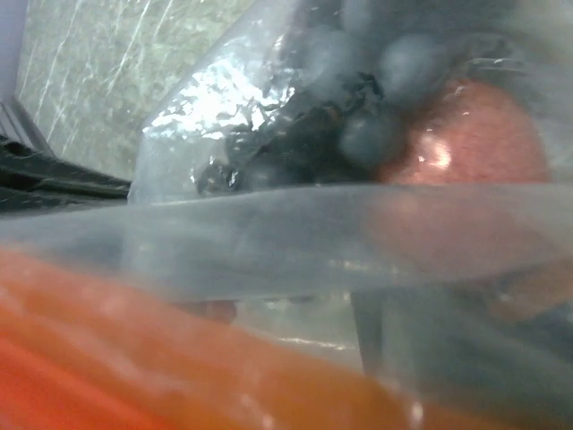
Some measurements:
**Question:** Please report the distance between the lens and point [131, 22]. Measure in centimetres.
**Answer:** Around 30.6 cm.

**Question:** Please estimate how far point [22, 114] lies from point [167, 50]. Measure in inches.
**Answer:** About 15.0 in.

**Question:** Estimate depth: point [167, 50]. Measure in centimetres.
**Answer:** 27.0 cm from the camera.

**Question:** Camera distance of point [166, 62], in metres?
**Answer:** 0.272 m from the camera.

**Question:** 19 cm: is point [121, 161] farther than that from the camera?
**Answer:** Yes

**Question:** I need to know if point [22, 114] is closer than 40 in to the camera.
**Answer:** Yes

